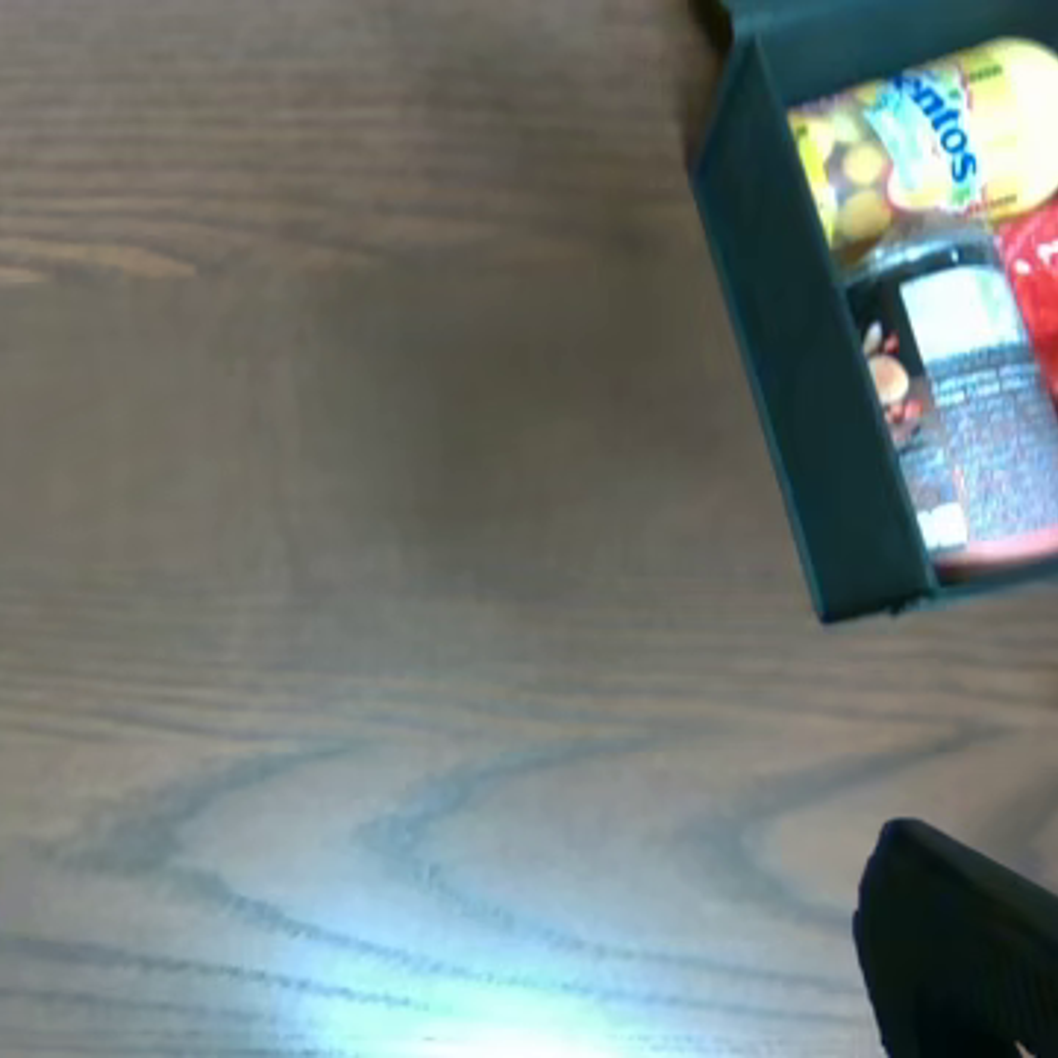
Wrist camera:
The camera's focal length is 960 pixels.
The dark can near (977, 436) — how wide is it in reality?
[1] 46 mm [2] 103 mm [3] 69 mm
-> 1
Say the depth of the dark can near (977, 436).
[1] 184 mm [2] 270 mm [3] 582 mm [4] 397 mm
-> 2
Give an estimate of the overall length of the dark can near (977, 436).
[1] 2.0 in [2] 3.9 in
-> 2
